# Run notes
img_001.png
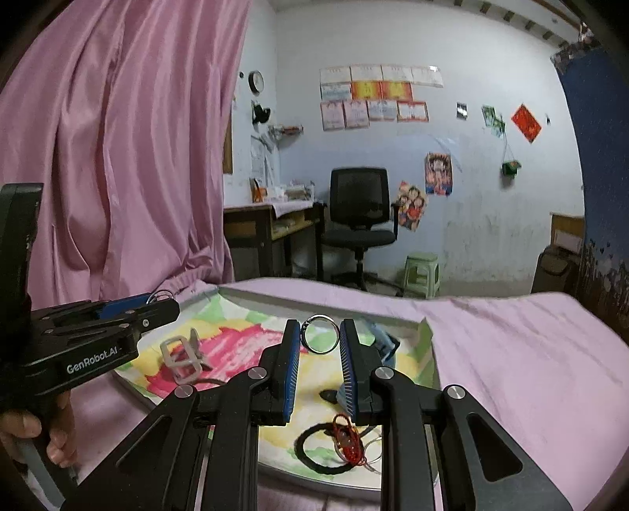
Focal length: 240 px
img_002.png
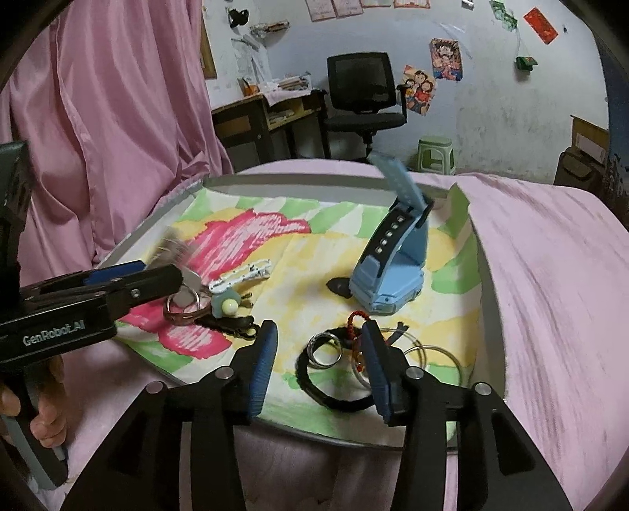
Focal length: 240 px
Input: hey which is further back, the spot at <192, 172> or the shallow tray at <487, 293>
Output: The farther one is the spot at <192, 172>.
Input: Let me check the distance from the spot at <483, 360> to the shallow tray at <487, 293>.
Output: About 46 millimeters.
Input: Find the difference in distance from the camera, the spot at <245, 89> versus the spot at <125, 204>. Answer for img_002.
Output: It's 640 millimeters deeper.
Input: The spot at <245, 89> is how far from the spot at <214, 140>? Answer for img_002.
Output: Around 728 millimeters, point to point.
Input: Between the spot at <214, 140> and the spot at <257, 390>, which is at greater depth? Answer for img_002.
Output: Probably the spot at <214, 140>.
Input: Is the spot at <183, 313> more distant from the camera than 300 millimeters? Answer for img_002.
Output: No.
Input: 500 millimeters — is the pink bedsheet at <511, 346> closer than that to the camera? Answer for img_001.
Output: Yes.
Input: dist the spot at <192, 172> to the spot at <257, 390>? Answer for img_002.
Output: I get 899 millimeters.
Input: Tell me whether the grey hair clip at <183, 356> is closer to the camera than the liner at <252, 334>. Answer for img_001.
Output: Yes.
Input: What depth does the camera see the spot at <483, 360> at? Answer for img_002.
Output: The depth is 105 millimeters.
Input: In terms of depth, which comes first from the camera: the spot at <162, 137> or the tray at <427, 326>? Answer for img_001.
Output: The tray at <427, 326> is closer.
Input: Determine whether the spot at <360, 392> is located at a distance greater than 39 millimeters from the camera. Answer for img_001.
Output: Yes.
